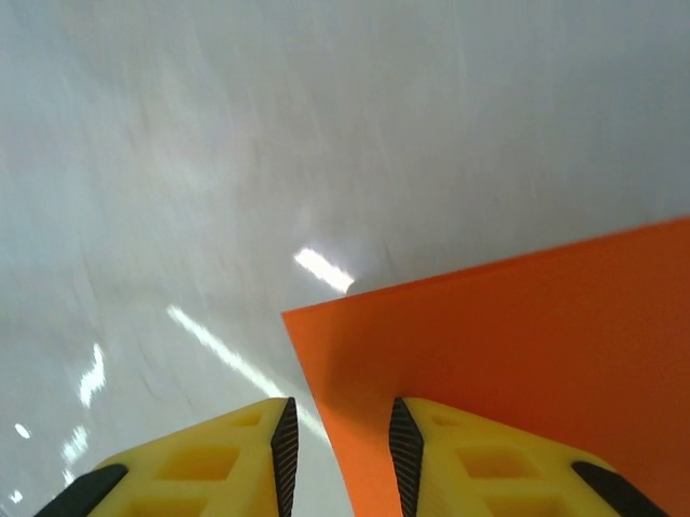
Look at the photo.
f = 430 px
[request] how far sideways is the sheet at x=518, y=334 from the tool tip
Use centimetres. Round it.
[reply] right: 3 centimetres
